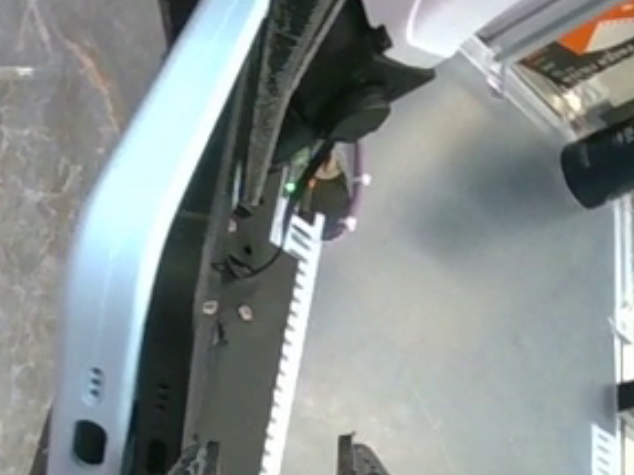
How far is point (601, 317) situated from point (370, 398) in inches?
14.54

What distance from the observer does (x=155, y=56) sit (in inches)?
24.22

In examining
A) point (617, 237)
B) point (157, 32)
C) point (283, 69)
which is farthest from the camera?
point (617, 237)

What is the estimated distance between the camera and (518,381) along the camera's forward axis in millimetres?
775

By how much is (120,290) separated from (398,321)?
571 mm

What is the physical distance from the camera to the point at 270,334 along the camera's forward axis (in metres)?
0.592

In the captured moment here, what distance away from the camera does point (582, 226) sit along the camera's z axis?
953 millimetres

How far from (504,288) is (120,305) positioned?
70.6 centimetres

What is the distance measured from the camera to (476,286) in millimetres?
781

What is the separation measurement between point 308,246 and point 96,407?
517mm

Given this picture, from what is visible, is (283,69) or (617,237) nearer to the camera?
(283,69)

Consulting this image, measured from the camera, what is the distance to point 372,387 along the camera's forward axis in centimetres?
64.5

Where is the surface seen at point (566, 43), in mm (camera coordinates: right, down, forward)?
(245, -189, 973)

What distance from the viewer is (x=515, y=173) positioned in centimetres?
89.6

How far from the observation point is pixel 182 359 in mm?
147

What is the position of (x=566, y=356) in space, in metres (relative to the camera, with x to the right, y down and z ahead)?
(0.220, 0.107, 0.844)

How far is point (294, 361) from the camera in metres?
0.600

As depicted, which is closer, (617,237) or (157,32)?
(157,32)

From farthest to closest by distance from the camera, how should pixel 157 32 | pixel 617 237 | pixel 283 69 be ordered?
pixel 617 237 > pixel 157 32 > pixel 283 69

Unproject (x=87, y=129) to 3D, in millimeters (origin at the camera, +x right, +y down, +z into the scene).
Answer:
(-132, -61, 552)

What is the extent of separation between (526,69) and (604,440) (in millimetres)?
371

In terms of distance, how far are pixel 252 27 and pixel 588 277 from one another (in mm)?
800
